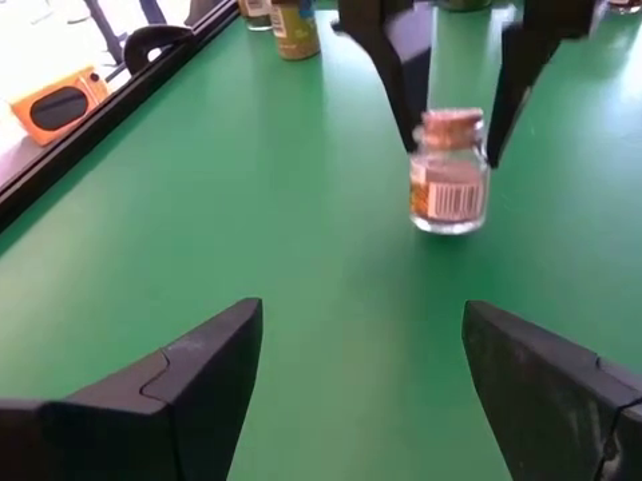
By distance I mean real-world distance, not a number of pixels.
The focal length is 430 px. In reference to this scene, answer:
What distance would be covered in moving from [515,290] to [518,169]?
98 mm

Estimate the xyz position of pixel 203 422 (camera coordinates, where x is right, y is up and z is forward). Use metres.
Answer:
(-0.019, -0.029, 0.069)

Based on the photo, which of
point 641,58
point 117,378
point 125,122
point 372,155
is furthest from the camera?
point 125,122

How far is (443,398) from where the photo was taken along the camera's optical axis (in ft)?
0.610

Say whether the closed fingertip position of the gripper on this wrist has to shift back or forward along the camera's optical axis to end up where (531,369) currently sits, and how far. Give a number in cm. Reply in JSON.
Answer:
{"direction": "back", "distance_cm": 3.3}

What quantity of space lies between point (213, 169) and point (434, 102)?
0.183 meters

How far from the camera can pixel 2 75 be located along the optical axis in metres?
2.739

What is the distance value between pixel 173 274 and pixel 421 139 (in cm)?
16.5

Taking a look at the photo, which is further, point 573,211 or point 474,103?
point 474,103

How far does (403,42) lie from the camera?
20.4 centimetres

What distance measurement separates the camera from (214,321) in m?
0.089

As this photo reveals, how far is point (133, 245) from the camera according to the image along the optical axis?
28.9 cm

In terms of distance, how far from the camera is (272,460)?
0.181 m

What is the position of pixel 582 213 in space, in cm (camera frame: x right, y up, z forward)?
(14.8, 1.6, 24.3)

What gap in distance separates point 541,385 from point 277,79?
0.396m

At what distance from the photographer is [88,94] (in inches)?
85.92

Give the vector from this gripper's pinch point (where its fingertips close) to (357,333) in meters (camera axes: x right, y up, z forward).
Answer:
(0.007, -0.026, 0.106)

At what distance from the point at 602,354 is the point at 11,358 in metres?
0.302

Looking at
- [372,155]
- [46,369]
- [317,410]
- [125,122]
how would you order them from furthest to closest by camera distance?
[125,122]
[372,155]
[46,369]
[317,410]

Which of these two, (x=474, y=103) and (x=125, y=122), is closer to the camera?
(x=474, y=103)

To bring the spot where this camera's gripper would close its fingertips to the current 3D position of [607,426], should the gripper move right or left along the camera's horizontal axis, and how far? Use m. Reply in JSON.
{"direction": "right", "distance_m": 0.029}

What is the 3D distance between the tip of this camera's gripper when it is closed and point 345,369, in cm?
10.2

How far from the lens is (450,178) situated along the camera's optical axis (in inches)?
8.23

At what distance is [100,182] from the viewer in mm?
348

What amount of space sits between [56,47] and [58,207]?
321.7 centimetres

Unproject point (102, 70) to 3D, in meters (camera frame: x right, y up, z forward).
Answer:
(-1.273, 0.993, 2.524)

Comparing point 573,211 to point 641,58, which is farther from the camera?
point 641,58
